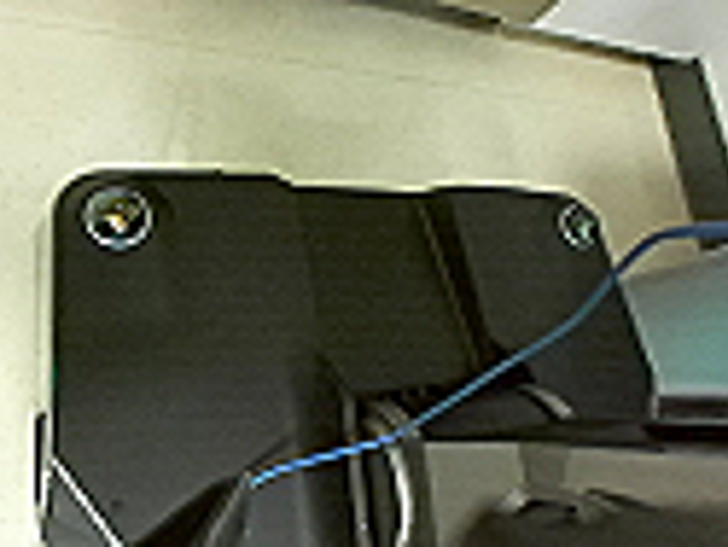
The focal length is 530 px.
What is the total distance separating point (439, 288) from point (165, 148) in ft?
1.534

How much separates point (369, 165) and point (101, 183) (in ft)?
1.833

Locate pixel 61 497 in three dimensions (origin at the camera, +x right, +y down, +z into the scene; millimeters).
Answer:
(-223, 166, 372)

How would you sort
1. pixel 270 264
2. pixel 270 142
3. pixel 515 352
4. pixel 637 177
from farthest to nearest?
1. pixel 637 177
2. pixel 270 142
3. pixel 515 352
4. pixel 270 264

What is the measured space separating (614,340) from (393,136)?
521mm

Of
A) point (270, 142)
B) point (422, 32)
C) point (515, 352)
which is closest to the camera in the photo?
point (515, 352)

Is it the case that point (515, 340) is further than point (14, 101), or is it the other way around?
point (14, 101)

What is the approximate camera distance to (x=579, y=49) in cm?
128.0

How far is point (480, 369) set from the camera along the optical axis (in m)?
0.572

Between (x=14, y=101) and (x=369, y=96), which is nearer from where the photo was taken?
(x=14, y=101)

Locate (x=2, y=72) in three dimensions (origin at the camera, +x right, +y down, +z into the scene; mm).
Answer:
(-504, -282, 699)

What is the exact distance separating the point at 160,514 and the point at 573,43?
4.286 feet

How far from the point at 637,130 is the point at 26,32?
4.174ft

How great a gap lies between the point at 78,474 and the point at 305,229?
30.7cm

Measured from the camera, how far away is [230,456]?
1.364 feet

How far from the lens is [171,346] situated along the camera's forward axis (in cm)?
43.4

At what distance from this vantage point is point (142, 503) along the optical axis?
38.7cm

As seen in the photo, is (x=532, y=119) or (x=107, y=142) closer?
(x=107, y=142)

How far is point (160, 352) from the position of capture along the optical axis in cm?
42.9

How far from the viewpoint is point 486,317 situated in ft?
1.898

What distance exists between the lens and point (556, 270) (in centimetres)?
65.2

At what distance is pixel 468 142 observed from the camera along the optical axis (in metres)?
1.059

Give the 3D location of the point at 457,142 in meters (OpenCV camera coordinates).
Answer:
(0.179, -0.255, 1.044)
